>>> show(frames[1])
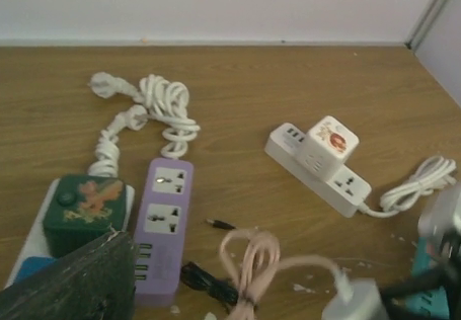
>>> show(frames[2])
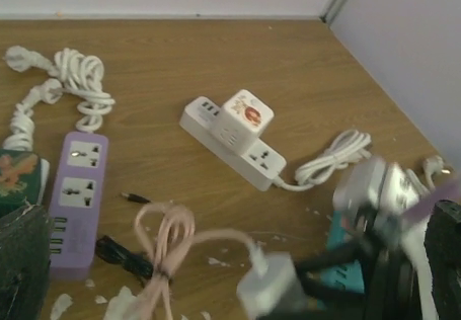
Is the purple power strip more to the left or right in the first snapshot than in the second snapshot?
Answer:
right
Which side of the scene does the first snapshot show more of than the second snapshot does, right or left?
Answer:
left
